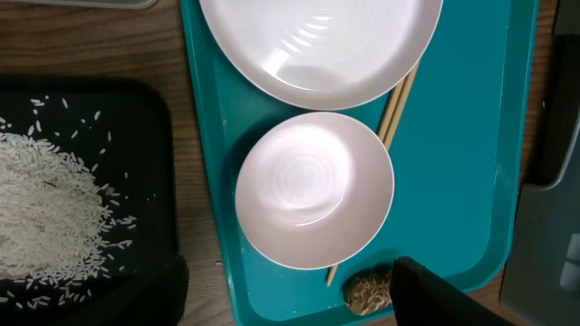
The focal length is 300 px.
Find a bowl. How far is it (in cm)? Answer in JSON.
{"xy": [314, 186], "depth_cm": 25.3}
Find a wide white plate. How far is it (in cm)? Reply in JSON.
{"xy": [324, 52], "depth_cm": 23.3}
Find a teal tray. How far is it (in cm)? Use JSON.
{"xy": [456, 148], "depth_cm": 28.9}
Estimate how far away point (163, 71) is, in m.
0.213
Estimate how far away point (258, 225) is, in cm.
22.8
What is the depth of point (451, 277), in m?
0.328
